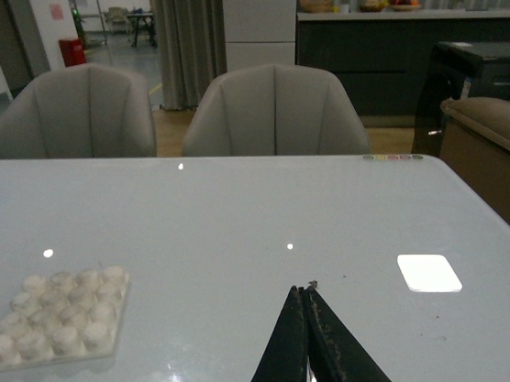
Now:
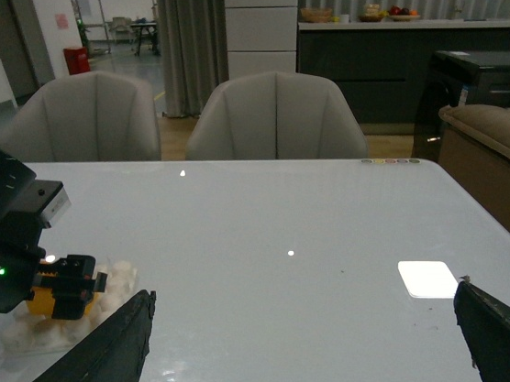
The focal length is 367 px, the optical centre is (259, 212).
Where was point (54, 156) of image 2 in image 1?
[46, 152]
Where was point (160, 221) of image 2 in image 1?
[154, 221]
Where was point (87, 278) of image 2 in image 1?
moved
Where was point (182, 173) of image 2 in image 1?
[180, 168]
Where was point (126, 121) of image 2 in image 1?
[120, 116]
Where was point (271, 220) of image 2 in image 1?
[270, 220]
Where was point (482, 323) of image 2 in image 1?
on the gripper
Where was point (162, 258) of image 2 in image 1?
[156, 262]
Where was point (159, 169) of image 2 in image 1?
[154, 165]
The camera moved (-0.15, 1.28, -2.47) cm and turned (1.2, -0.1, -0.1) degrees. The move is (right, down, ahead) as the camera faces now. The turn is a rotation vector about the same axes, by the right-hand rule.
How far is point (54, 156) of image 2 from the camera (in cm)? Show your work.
In image 1: (46, 152)
Lens distortion: small
Without the rotation = (46, 152) rotated by (-1.2, 0.1, 0.1) degrees = (48, 160)
Parallax in x = 48 − 54 = -6 px, too small to triangulate
Estimated depth ≈ 100.2 cm
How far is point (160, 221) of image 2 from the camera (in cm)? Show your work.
In image 1: (154, 221)
Lens distortion: small
Without the rotation = (154, 221) rotated by (-1.2, 0.1, 0.1) degrees = (155, 229)
Parallax in y = 229 − 221 = 8 px, too small to triangulate
Estimated depth ≈ 65.1 cm
